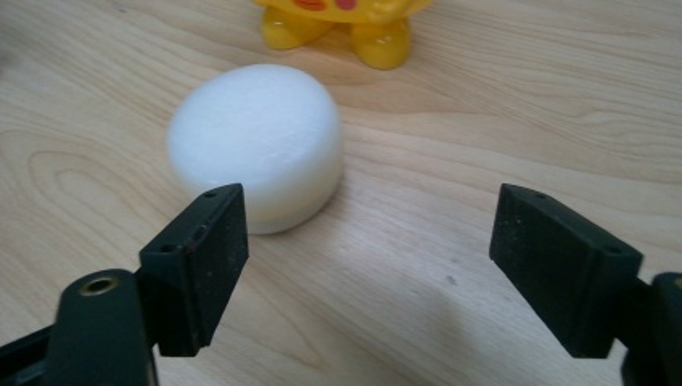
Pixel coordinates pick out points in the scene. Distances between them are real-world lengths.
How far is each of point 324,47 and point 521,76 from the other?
0.354ft

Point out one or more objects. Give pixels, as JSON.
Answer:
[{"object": "yellow bowl", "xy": [354, 24]}]

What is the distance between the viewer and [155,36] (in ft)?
0.71

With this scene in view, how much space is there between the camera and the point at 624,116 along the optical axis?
163 mm

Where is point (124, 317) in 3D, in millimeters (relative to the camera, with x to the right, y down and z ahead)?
(-32, 19, 52)

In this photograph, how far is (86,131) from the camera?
0.583ft

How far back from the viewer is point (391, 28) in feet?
0.58

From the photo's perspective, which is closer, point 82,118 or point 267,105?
point 267,105

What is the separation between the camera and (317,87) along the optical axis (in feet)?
0.43

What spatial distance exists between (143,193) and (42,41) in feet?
0.52

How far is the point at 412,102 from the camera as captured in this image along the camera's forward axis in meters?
0.17

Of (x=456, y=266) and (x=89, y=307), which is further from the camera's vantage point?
(x=456, y=266)

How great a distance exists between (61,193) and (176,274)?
13.9cm

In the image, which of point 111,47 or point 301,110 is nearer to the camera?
point 301,110

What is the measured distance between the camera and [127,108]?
0.18 m

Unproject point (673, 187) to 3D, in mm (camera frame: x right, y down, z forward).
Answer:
(137, -2, 143)

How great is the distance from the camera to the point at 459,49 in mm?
194

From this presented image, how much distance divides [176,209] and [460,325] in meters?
0.12
